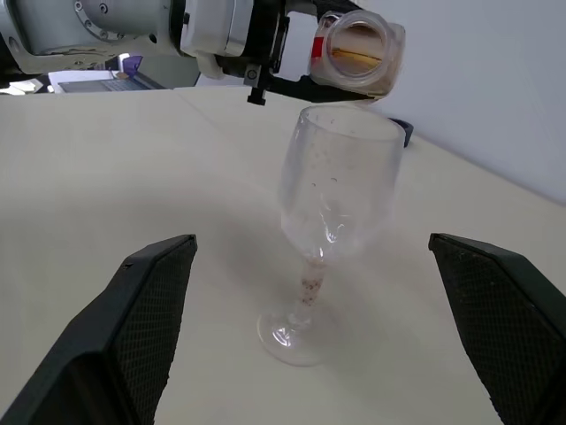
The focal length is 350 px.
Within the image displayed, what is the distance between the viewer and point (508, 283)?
70mm

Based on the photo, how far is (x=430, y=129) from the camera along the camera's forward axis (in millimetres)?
696

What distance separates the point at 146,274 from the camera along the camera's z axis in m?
0.072

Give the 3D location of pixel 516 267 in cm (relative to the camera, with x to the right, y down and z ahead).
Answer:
(5.0, 1.1, 7.3)

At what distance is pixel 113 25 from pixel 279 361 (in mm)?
255

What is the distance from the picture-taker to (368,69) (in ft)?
0.665

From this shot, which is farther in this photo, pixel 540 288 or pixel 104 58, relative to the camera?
pixel 104 58

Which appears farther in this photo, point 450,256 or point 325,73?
point 325,73

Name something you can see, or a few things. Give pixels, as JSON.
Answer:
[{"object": "wine glass", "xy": [332, 194]}]

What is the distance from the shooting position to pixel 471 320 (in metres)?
0.083

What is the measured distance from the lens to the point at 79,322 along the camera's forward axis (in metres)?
0.062

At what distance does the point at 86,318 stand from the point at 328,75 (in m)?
0.191

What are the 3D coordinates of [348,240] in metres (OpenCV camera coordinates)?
(0.039, 0.015, 0.198)

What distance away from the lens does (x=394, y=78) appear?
8.13 inches

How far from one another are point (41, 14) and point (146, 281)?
26.0cm

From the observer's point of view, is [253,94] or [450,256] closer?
[450,256]

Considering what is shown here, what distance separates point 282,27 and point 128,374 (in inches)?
8.26

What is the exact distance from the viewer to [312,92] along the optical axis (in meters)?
0.223
